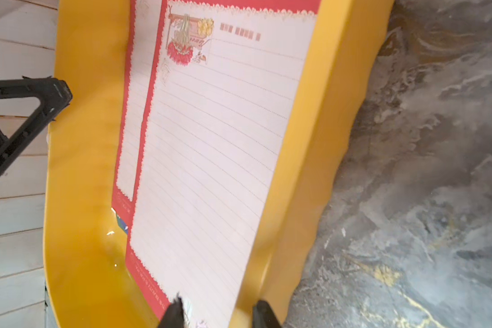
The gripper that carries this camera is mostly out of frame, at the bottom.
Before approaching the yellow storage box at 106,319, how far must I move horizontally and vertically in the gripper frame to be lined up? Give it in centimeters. left: 10.7; down: 17.1
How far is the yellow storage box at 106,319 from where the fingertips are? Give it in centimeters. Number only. 23.5
